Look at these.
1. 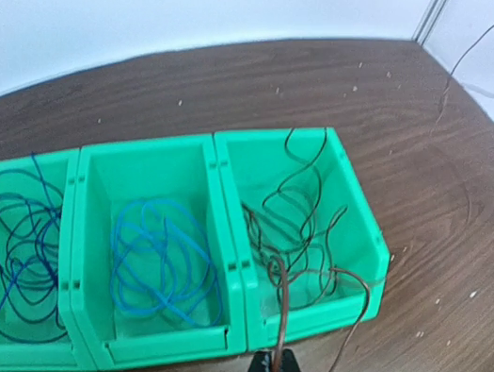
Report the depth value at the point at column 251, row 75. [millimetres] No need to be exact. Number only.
469
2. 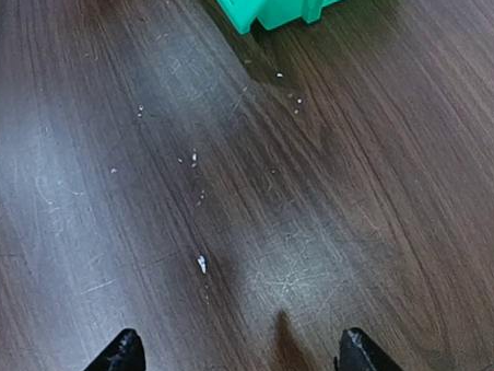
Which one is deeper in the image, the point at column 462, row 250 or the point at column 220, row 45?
point at column 220, row 45
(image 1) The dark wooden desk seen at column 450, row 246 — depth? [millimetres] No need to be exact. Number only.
338
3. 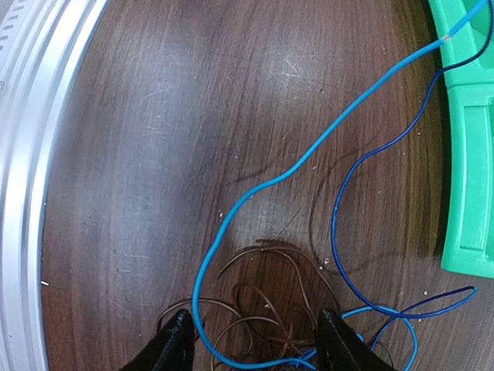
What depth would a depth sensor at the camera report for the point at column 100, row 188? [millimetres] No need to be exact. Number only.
140
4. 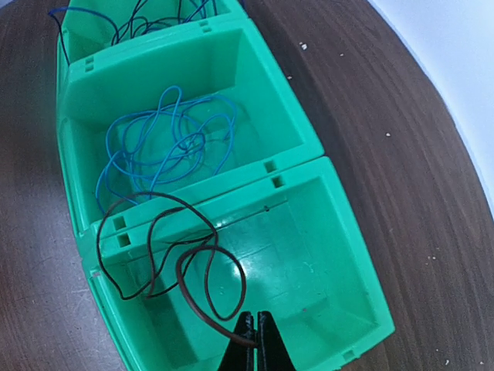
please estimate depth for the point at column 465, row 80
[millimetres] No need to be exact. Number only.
258
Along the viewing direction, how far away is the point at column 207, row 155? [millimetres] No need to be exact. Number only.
224
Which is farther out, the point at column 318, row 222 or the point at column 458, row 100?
point at column 458, row 100
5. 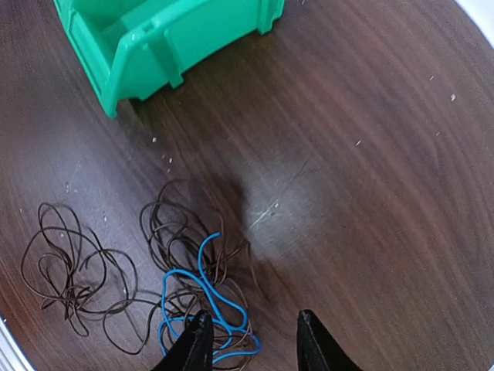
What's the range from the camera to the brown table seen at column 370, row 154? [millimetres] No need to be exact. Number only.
198
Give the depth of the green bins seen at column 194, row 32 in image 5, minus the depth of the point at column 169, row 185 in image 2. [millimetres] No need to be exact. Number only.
-58
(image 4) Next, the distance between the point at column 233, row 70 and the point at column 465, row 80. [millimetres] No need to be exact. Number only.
319
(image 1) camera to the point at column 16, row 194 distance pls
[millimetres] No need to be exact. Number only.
256
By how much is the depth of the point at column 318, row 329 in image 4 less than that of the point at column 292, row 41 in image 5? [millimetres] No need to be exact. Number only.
41
